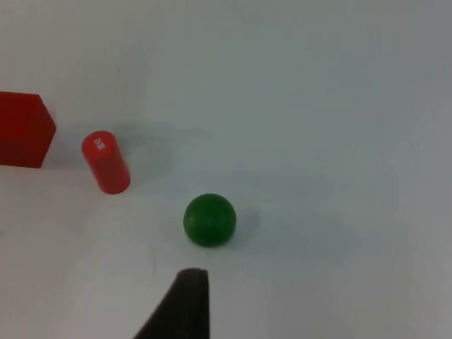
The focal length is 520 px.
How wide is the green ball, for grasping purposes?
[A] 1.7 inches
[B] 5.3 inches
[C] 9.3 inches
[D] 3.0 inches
[A]
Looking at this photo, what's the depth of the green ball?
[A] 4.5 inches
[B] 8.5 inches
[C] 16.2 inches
[C]
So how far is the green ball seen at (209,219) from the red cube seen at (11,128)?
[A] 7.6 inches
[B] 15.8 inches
[A]
